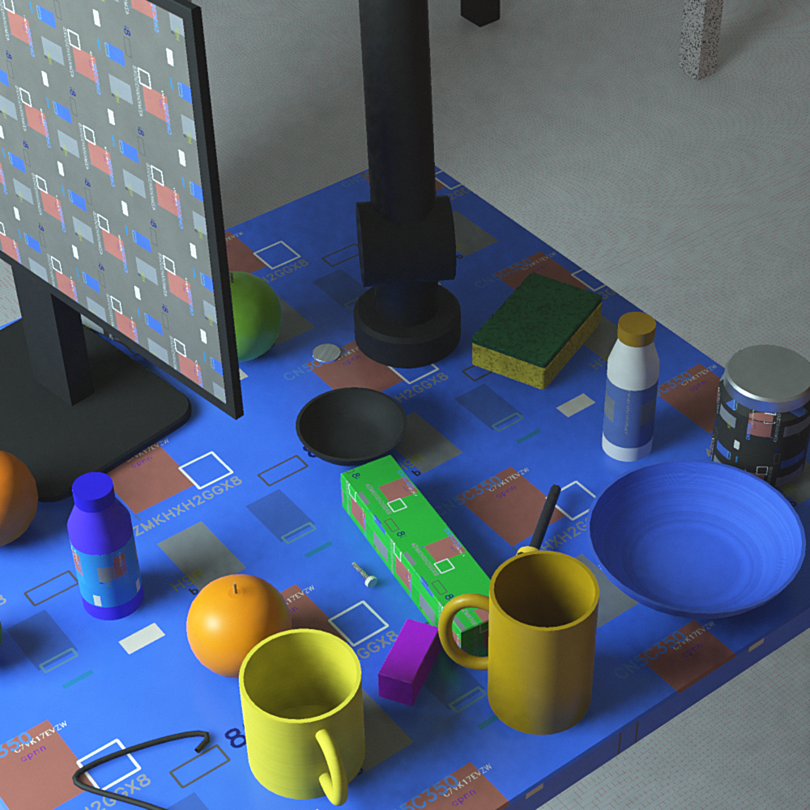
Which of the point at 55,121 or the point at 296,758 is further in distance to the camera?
the point at 55,121

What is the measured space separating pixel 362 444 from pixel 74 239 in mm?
308

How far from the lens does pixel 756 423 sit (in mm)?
1399

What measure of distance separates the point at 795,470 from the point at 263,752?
515 millimetres

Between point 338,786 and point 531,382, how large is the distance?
1.631 feet

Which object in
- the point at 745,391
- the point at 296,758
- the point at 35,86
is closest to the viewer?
the point at 296,758

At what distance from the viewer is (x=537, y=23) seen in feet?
12.54

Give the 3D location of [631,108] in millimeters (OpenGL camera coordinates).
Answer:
(457, 598, -3549)

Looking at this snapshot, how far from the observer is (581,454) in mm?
1486

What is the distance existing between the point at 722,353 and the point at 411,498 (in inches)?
65.12

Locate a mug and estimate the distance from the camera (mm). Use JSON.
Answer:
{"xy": [533, 658], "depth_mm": 1209}

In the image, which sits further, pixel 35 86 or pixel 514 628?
pixel 35 86

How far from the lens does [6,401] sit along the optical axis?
1538 mm

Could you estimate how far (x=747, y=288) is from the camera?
3.09 meters

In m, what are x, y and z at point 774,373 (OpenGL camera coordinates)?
(0.297, 0.025, -1.409)

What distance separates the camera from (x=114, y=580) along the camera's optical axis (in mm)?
1327

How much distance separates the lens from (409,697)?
4.190 feet

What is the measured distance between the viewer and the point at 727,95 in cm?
358.2

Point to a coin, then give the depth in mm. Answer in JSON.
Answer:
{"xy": [326, 353], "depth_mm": 1592}
